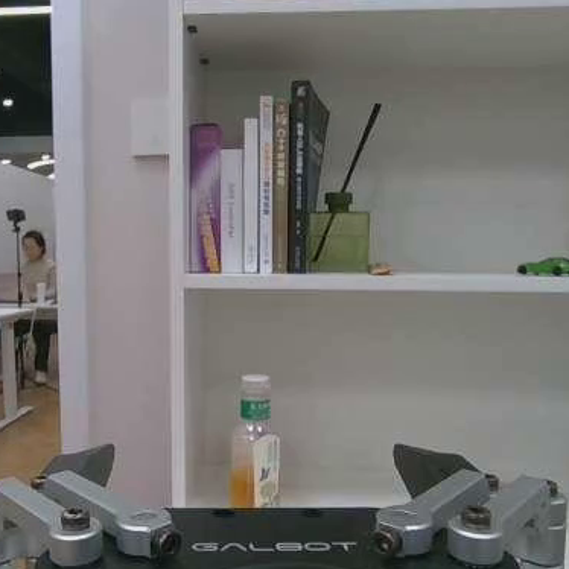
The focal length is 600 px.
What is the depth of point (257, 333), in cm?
102.2
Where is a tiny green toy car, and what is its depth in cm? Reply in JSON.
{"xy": [554, 265], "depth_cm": 78.5}
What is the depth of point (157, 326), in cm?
103.3
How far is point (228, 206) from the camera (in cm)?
82.1
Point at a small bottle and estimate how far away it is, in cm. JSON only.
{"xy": [254, 476], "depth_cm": 80.3}
